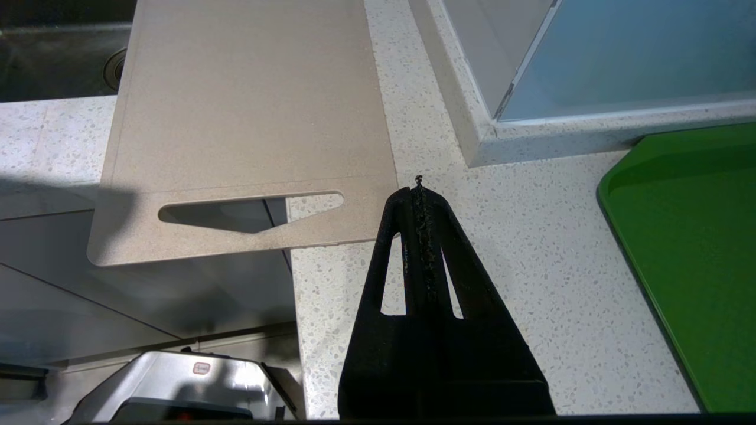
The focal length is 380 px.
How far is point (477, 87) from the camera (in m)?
0.343
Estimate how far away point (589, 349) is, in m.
0.292
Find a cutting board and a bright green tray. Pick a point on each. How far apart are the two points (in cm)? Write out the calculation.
Cutting board: pixel (250, 118), depth ≈ 36.1 cm
Bright green tray: pixel (678, 188), depth ≈ 37.3 cm
Gap in the image plane ≈ 42.7 cm
Depth gap = 37.3 − 36.1 = 1.2 cm
Straight-line distance = √(gap in the image plane² + depth gap²) = √(42.7² + 1.2²) = 42.7 cm
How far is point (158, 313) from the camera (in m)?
0.758
